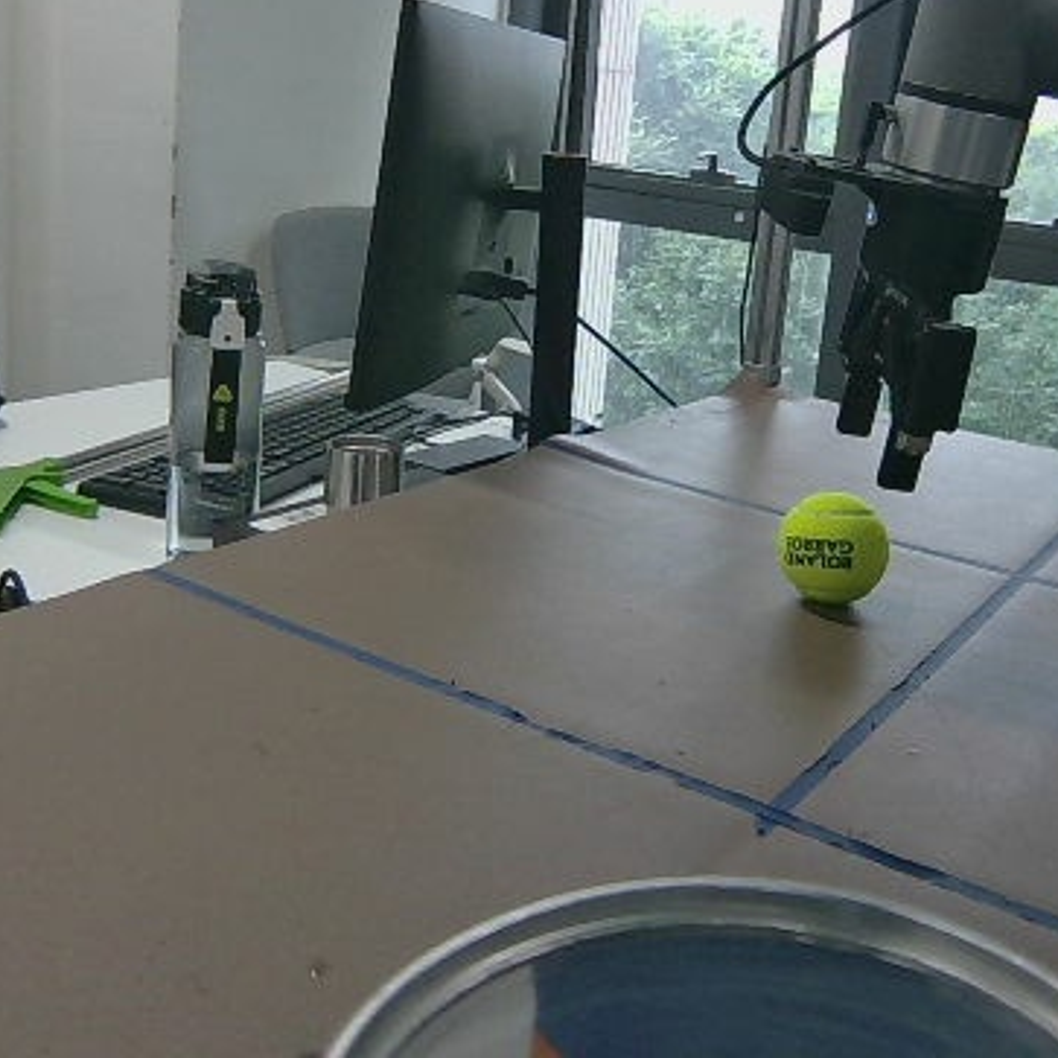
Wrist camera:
Input: Would you say the ball seen at (x=837, y=546) is wider than 2.7 centimeters? Write 1 for yes and 0 for no.
Output: 1
Input: Give me the depth of the ball seen at (x=837, y=546). (Unit: cm)
Output: 80.1
